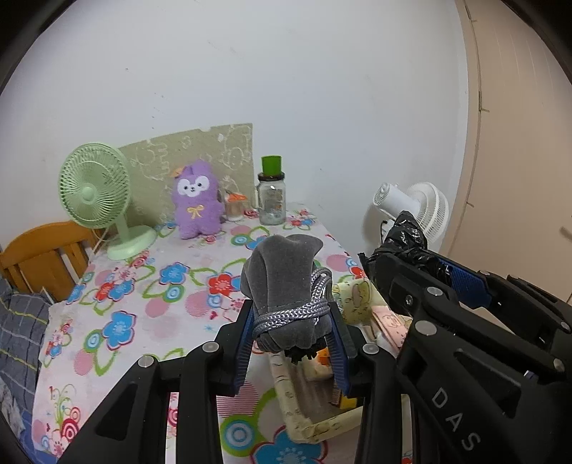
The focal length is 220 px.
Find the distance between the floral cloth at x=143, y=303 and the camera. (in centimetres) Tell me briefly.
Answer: It's roughly 35.4 cm from the lens.
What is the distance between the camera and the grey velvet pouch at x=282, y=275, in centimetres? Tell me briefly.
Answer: 9.2 cm or so.
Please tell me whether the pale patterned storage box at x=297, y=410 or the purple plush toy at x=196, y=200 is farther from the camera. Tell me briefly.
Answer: The purple plush toy lies farther out.
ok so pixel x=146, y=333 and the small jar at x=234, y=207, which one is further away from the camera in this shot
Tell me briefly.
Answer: The small jar at x=234, y=207 lies farther out.
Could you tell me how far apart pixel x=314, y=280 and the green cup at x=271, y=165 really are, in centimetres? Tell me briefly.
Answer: It's about 49.3 cm.
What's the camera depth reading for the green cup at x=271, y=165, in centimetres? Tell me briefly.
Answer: The camera is 53.5 cm from the green cup at x=271, y=165.
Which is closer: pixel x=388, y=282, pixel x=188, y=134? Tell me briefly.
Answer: It's pixel x=388, y=282.
